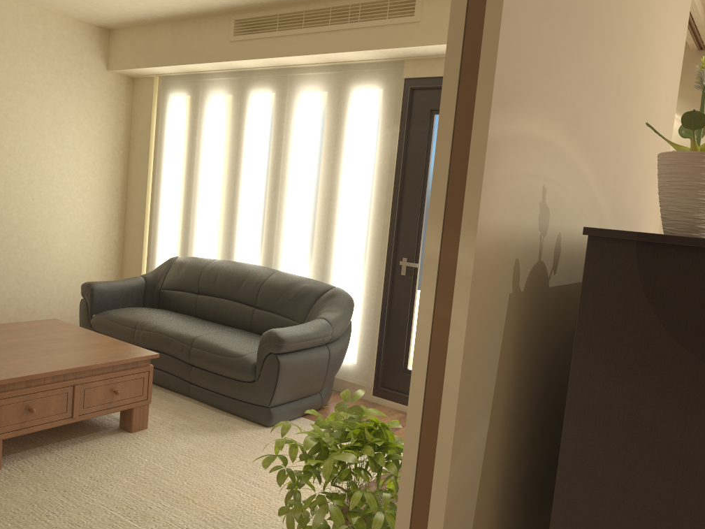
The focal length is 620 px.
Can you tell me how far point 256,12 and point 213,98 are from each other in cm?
102

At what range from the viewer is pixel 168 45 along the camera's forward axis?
18.6 ft

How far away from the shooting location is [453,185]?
123cm

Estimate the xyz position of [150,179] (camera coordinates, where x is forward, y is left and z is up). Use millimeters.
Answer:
(6389, 2081, 878)

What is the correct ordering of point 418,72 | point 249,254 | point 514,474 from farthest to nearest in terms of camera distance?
point 249,254 > point 418,72 > point 514,474

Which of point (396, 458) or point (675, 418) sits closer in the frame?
point (675, 418)

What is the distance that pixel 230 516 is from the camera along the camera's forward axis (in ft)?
9.50

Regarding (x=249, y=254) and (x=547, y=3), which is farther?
(x=249, y=254)

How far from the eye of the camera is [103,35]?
613 centimetres

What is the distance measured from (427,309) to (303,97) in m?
4.17

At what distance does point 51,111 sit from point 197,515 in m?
4.46

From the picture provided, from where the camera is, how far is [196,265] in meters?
5.41

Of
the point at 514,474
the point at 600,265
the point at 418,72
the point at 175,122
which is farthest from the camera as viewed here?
the point at 175,122

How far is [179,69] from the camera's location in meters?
5.78

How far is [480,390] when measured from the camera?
132 centimetres

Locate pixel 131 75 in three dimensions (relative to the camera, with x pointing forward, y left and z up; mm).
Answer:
(6324, 2259, 1932)

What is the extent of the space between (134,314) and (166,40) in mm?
2545

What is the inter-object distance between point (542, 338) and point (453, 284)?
0.52 metres

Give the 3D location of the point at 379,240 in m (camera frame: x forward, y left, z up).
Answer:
(4.72, -0.20, 0.19)

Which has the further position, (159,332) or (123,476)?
(159,332)

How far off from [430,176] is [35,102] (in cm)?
376

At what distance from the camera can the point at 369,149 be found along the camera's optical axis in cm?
476

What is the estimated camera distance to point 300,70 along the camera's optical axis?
5.14 meters
